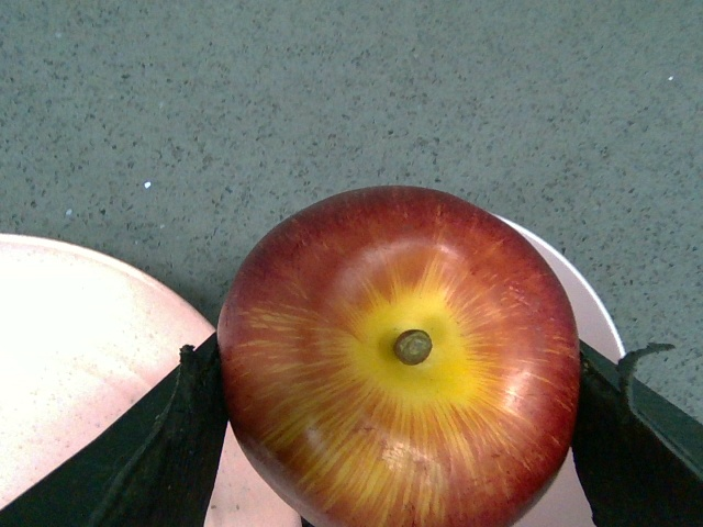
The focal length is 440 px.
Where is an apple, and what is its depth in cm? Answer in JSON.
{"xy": [399, 340], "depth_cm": 7.6}
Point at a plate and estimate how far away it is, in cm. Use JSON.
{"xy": [96, 332], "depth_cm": 15.8}
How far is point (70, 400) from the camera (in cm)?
15.3
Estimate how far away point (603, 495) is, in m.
0.083
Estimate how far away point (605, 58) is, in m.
0.270
